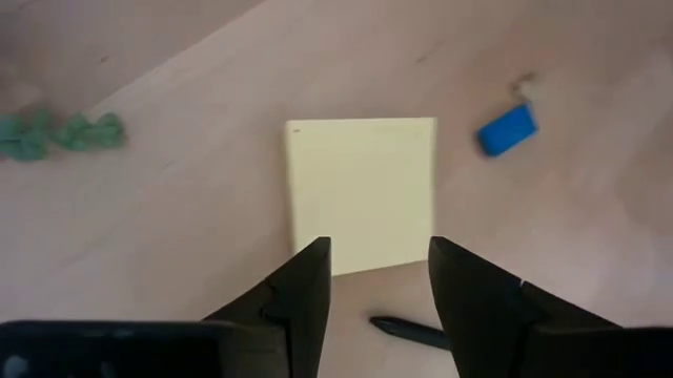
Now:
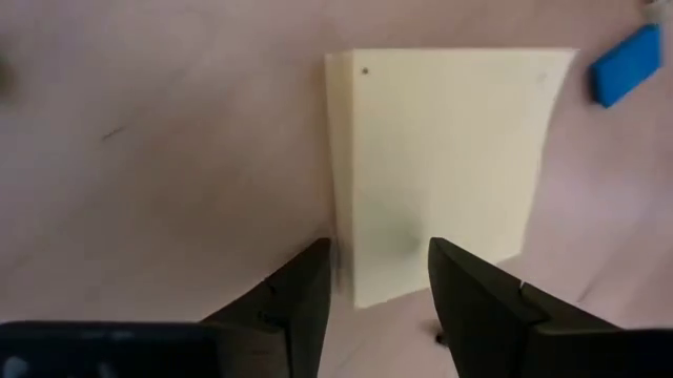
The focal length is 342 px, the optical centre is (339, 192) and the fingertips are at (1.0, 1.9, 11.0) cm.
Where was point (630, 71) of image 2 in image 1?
[509, 133]
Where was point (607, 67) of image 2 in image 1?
[491, 131]
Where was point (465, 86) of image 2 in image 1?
[365, 140]
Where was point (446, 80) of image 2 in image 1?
[351, 136]
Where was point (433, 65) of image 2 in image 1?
[341, 128]
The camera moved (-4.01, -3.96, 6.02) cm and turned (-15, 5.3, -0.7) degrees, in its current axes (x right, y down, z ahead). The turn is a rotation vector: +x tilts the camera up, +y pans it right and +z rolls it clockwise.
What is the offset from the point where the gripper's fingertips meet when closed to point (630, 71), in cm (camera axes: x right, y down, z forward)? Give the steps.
Match in image 1: (509, 133)
Lens distortion: small
With the camera's turn undone = (509, 133) rotated by (15, -5.3, 0.7) degrees = (484, 41)
Parallax in x = 484 - 630 = -146 px
Pixels from centre = 484 - 339 = 145 px
Depth = (focal length × move right - pixels from centre × move ahead) / parallax = (342 × (-4.01) - 145 × 6.02) / (-146) = (-1371.42 - 872.9) / (-146) = -2244.32 / (-146) = 15.4 cm
Right of the camera ≈ 13.3 cm
Down from the camera ≈ -5.5 cm
Offset = (right, down, depth) - fingertips = (13.3, -5.5, 15.4) - (1.0, 1.9, 11.0) = (12.3, -7.4, 4.4) cm
Would the fingertips close on that exact spot? no
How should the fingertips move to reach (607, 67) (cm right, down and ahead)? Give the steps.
Match in image 1: (491, 131)
Lens distortion: small
With the camera's turn undone = (491, 131) rotated by (15, -5.3, 0.7) degrees = (467, 38)
Parallax in x = 467 - 607 = -140 px
Pixels from centre = 467 - 339 = 128 px
Depth = (focal length × move right - pixels from centre × move ahead) / parallax = (342 × (-4.01) - 128 × 6.02) / (-140) = (-1371.42 - 770.56) / (-140) = -2141.98 / (-140) = 15.3 cm
Right of the camera ≈ 12.1 cm
Down from the camera ≈ -5.7 cm
Offset = (right, down, depth) - fingertips = (12.1, -5.7, 15.3) - (1.0, 1.9, 11.0) = (11.1, -7.6, 4.3) cm
Would the fingertips close on that exact spot? no
